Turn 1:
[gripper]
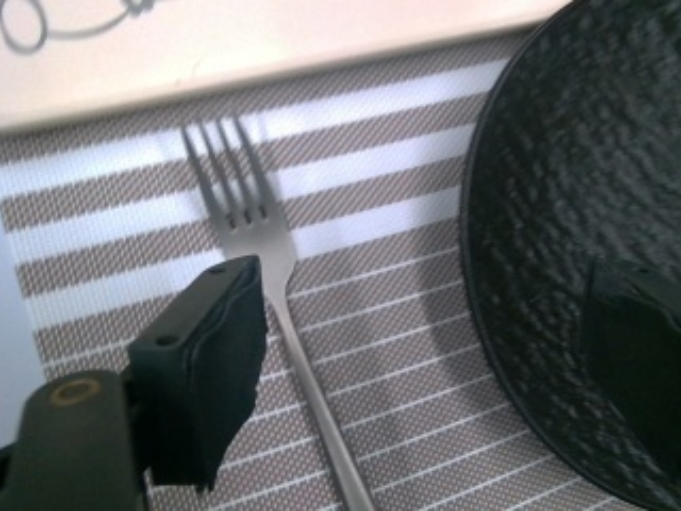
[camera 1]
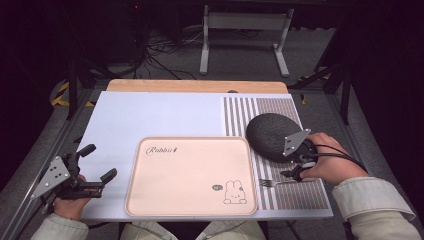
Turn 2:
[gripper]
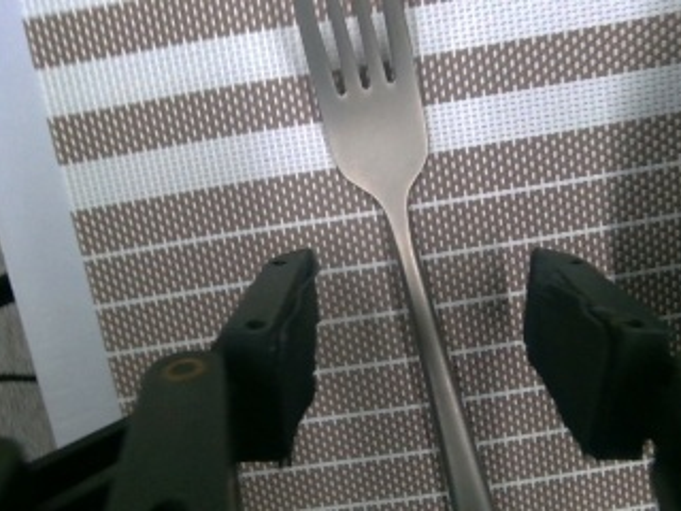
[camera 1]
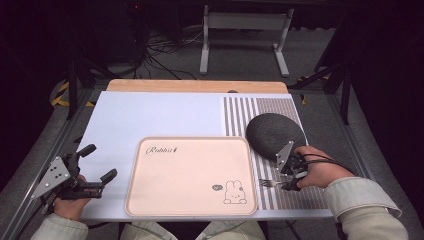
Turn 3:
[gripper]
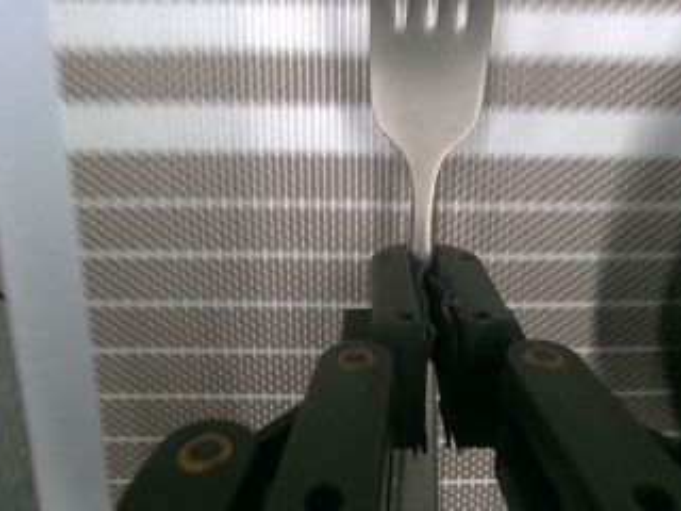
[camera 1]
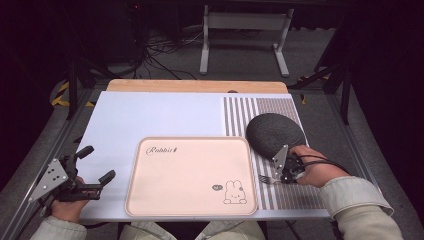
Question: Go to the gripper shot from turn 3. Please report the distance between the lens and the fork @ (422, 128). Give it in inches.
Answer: about 3.5 inches

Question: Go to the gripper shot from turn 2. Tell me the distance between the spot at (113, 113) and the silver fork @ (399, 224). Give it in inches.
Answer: about 2.9 inches

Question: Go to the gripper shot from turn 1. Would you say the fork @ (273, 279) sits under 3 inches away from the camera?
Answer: no

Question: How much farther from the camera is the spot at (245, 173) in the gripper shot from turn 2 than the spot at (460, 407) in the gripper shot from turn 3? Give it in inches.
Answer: 1.6 inches

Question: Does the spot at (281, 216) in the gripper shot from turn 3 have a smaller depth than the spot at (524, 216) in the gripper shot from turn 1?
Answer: yes

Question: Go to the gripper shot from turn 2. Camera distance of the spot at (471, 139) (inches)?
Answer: about 4.3 inches

